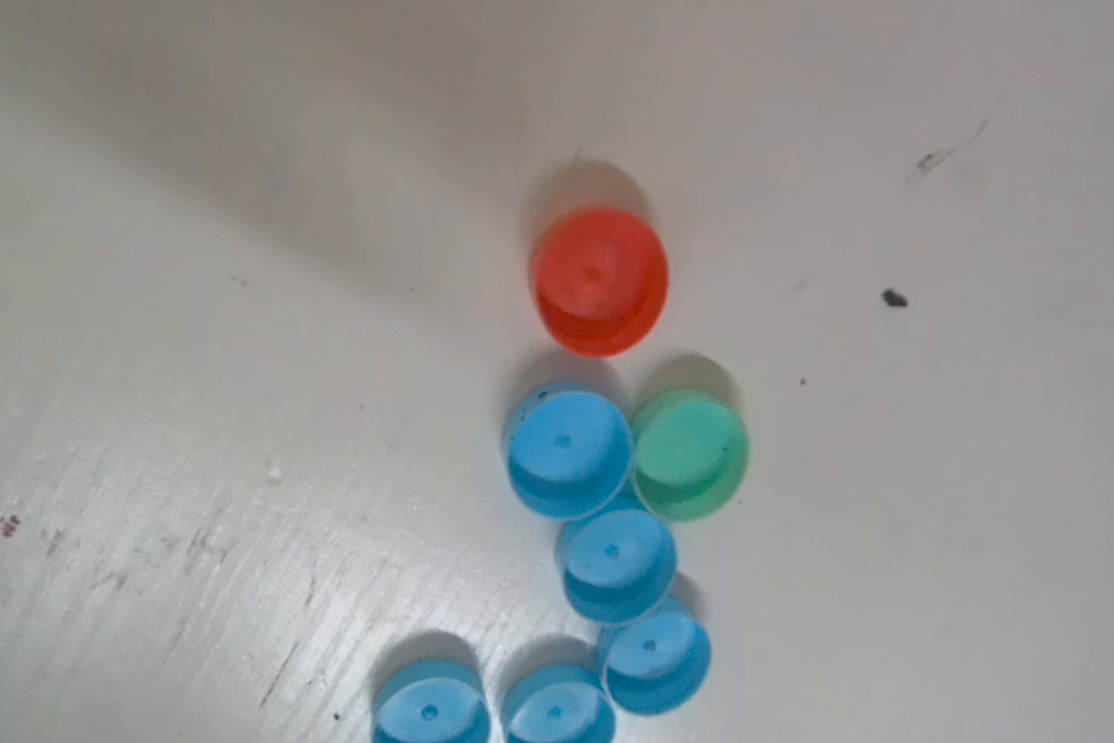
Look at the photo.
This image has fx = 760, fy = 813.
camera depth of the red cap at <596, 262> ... 14.7 cm
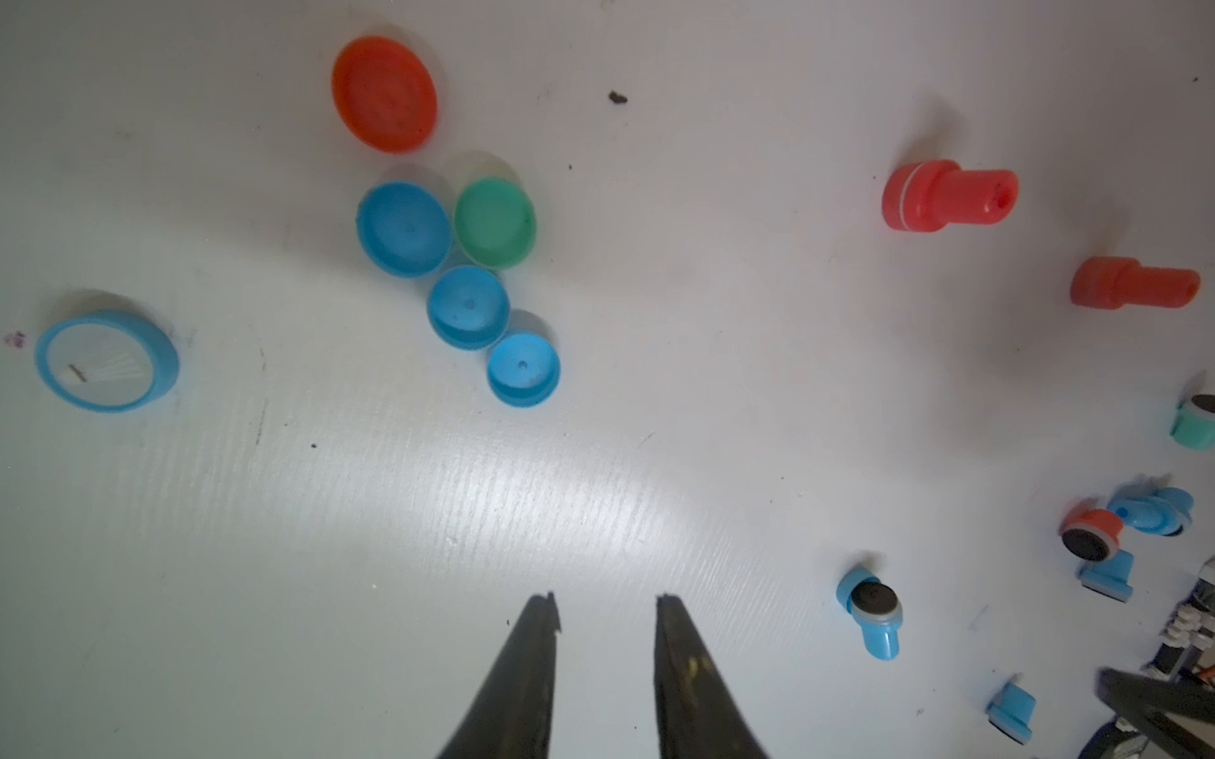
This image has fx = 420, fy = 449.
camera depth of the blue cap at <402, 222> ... 13.0 cm
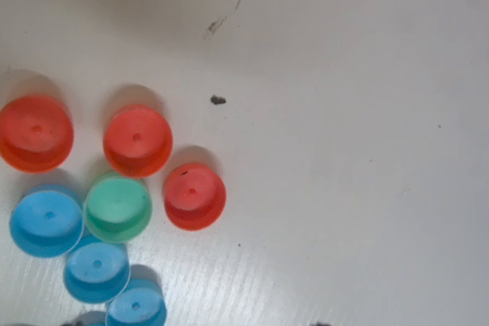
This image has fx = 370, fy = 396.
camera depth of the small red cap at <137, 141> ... 14.5 cm
